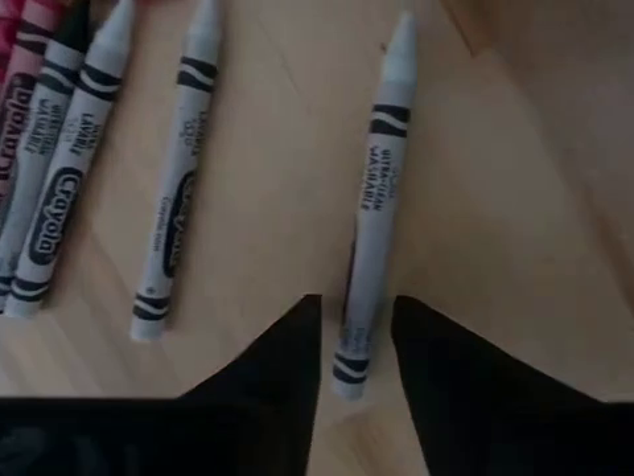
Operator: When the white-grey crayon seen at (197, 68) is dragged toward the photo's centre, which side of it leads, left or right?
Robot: right
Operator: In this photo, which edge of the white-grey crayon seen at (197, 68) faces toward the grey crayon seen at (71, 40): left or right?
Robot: left
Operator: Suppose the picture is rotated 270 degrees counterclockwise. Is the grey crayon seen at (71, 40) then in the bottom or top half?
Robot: top
